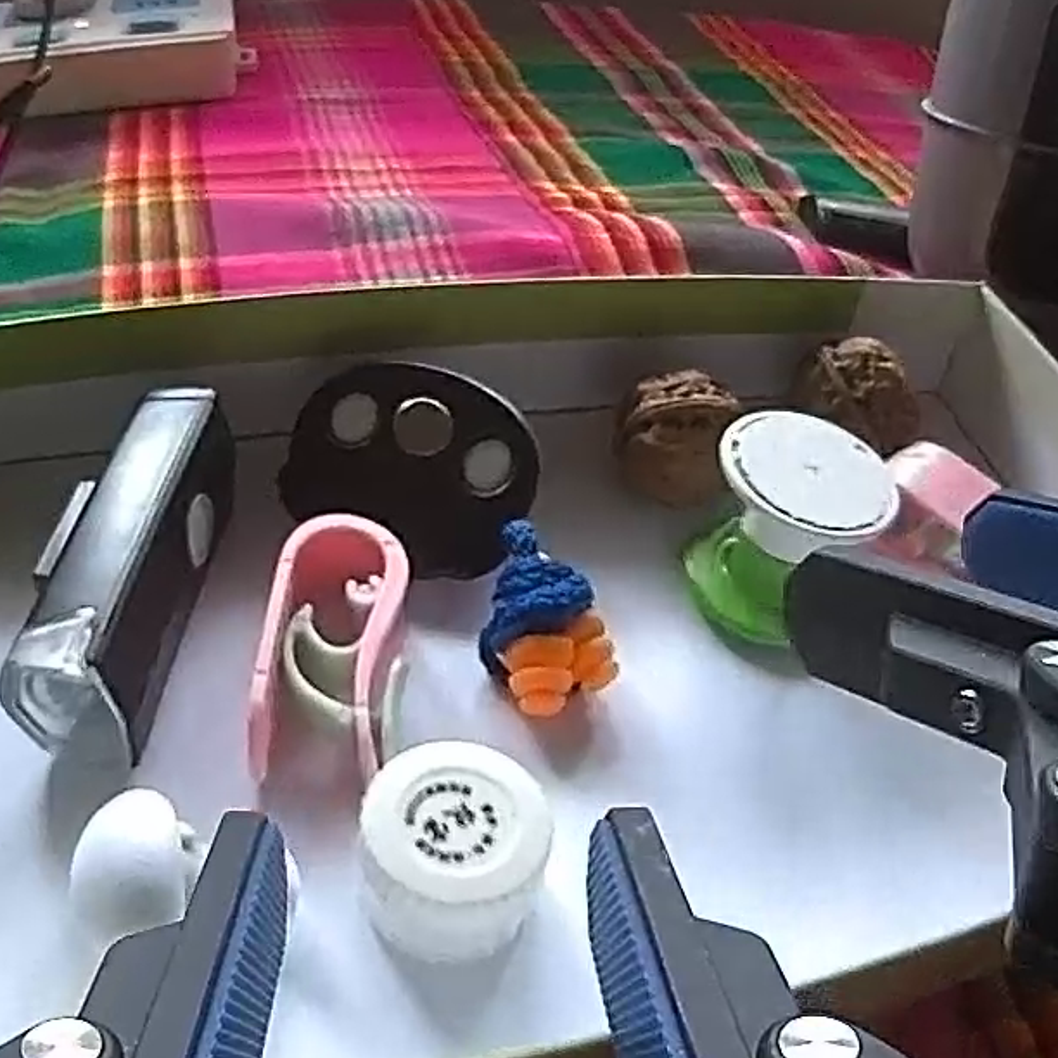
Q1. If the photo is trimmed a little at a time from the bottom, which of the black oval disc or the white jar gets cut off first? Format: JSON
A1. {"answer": "the white jar"}

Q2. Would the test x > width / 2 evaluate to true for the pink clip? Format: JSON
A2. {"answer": "no"}

